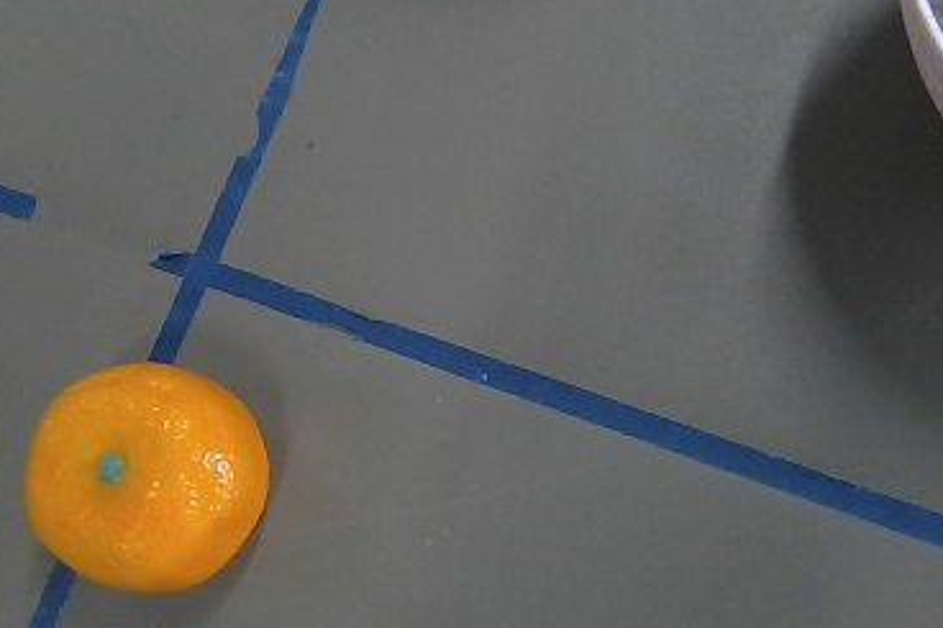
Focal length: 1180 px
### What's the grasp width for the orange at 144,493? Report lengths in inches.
I'd say 2.9 in.

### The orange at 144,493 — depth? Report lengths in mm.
Depth: 358 mm.

